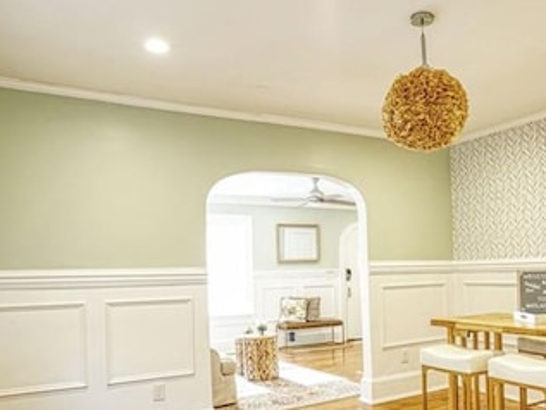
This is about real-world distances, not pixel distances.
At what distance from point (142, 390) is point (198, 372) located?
0.43 m

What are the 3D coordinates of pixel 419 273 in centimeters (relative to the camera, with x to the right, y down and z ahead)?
(147, 68, 495)

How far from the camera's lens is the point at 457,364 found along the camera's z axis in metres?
2.83

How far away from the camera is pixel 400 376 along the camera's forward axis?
15.5 ft

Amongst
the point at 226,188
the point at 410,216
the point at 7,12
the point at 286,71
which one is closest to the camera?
the point at 7,12

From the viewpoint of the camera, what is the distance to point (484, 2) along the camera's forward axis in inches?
101

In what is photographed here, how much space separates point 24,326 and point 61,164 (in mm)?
1141

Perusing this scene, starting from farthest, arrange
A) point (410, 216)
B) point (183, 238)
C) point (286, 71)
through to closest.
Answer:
point (410, 216), point (183, 238), point (286, 71)

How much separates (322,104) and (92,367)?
103 inches

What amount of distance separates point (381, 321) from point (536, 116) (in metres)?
2.32

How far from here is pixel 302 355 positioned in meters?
7.33

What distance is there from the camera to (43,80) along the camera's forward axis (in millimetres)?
3791

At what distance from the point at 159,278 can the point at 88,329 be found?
0.60 m

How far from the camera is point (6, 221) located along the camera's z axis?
3.71m

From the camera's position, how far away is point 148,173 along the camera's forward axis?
408cm

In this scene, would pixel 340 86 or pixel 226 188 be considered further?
pixel 226 188

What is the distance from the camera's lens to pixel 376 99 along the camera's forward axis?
13.2ft

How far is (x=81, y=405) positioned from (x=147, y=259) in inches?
44.2

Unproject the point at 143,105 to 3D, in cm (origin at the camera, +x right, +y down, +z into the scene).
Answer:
(-95, -73, 413)

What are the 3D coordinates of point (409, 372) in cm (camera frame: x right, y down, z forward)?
(133, 165, 476)

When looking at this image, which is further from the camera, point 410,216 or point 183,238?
point 410,216

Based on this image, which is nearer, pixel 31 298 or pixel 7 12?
pixel 7 12

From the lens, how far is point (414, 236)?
499 cm
